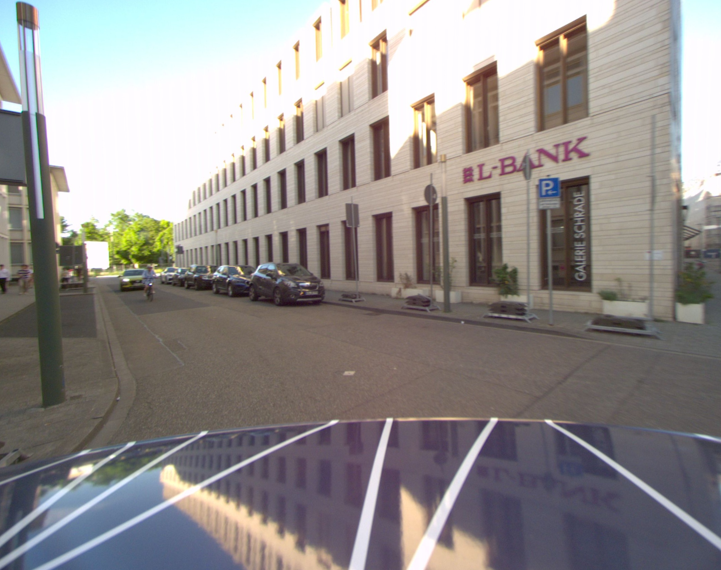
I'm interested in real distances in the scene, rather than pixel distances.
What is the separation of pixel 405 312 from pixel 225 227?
26.1 metres

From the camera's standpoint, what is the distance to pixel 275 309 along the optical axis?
38.8 feet

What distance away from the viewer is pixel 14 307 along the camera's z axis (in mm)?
15136

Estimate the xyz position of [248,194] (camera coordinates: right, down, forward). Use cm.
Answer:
(-881, -729, 2524)

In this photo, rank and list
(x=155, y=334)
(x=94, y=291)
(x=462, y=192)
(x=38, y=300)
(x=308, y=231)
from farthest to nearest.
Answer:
(x=94, y=291) → (x=308, y=231) → (x=462, y=192) → (x=155, y=334) → (x=38, y=300)

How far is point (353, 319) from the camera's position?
9447 mm

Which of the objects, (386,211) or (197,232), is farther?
(197,232)

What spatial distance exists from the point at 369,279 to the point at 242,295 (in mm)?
6280

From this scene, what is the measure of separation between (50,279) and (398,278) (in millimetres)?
10226

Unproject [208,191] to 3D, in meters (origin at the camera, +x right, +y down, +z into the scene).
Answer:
(-15.96, -9.99, 34.03)

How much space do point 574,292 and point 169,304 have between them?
1614 centimetres

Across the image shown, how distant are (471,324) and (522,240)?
3147 millimetres

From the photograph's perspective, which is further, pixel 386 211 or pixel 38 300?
pixel 386 211

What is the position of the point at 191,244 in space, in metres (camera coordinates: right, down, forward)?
(-17.84, -4.46, 34.86)

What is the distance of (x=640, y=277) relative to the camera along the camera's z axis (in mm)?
6516

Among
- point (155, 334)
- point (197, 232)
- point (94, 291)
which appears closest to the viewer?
point (155, 334)

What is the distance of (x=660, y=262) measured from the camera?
620cm

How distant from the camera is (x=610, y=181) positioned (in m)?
6.72

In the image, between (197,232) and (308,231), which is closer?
(308,231)

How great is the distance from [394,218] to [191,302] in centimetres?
1024

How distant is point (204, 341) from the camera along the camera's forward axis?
750 centimetres

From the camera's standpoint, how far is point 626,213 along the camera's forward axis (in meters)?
6.58

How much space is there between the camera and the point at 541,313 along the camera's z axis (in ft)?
27.1
